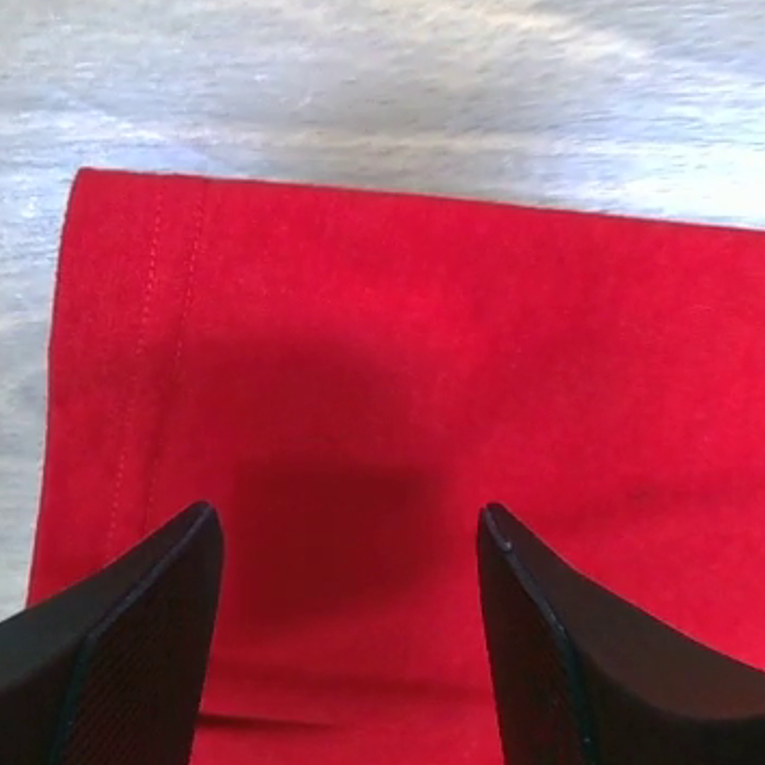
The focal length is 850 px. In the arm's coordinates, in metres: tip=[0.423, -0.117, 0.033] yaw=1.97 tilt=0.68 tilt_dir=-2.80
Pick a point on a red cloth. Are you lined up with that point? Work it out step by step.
Red cloth: pixel (591, 368)
Where the gripper would land if lowered straight down: (346, 485)
Gap right in the picture: about 0.048 m
Gap up in the picture: about 0.023 m
Picture right, in the arm's axes = (cos(yaw), sin(yaw)) = (cos(1.97), sin(1.97)) = (-0.389, 0.921)
Picture up, in the arm's axes = (-sin(yaw), cos(yaw)) = (-0.921, -0.389)
Move = gap right * picture right + gap up * picture up = 0.048 * (-0.389, 0.921) + 0.023 * (-0.921, -0.389) = (-0.040, 0.035) m
New position = tip + move = (0.423, -0.117) + (-0.040, 0.035) = (0.383, -0.082) m
Distance to move = sqrt((-0.040)^2 + 0.035^2) = 0.053 m
Lined up (within 0.02 m)? 0.053 >= 0.02, so no
